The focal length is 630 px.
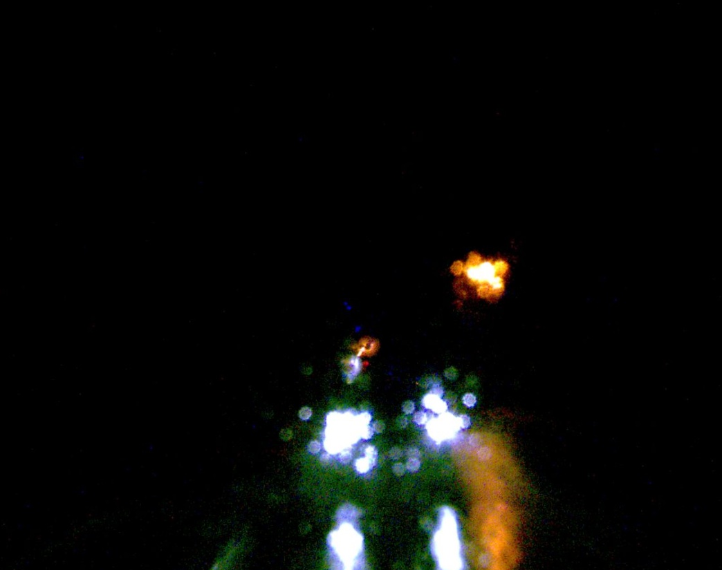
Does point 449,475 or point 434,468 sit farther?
point 449,475

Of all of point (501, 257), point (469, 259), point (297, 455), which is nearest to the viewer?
point (297, 455)

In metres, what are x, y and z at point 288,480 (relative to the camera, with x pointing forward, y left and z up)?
(10.53, 1.26, -3.32)

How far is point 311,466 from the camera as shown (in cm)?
1241

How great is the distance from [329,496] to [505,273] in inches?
1018

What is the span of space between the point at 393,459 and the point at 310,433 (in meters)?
11.5

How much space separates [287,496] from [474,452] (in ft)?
17.4

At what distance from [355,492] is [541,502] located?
267 cm

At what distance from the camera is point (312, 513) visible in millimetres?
7831

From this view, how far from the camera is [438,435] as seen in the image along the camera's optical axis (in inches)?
379

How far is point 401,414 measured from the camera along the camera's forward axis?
968 cm

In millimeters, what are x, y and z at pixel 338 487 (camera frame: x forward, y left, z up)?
(8713, 340, -2865)

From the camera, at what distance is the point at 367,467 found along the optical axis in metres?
8.70

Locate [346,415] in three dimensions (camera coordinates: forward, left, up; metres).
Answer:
(9.95, 0.25, -2.07)

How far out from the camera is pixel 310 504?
8517 mm

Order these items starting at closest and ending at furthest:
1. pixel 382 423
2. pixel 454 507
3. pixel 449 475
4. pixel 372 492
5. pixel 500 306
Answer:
pixel 454 507
pixel 372 492
pixel 382 423
pixel 449 475
pixel 500 306

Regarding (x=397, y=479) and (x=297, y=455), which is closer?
(x=397, y=479)

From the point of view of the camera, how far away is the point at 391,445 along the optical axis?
8.77 m

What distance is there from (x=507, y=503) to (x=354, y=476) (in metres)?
2.28

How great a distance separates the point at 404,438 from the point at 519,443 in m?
6.57

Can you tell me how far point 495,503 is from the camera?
7660 millimetres

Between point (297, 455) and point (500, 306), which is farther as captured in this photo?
point (500, 306)

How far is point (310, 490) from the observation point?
9539 mm
